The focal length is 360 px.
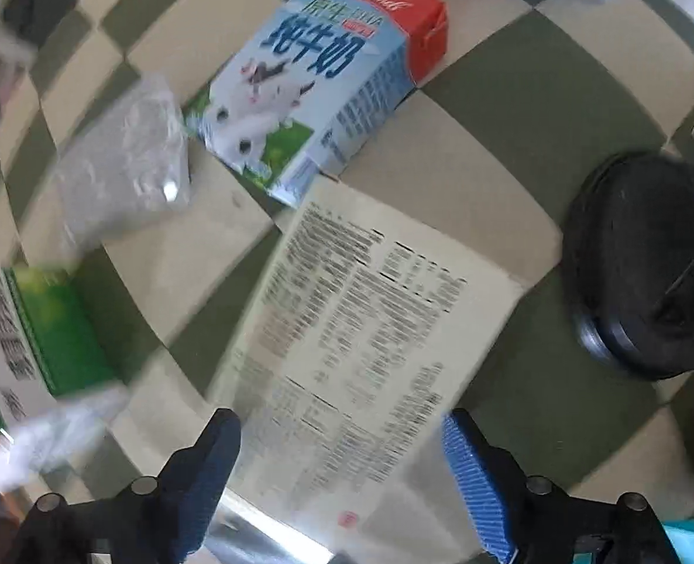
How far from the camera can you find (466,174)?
0.455 ft

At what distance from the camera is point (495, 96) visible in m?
0.137

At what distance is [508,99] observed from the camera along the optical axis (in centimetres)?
13.5

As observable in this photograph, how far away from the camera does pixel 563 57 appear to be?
4.92 inches

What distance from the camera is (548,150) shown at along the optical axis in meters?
0.132

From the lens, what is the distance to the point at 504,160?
13.6 cm

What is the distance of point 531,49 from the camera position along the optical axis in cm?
12.9

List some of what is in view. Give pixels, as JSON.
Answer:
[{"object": "blue-and-red milk carton", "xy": [320, 79]}, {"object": "clear plastic wrapper", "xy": [127, 167]}, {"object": "green-and-white carton", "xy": [34, 331]}]
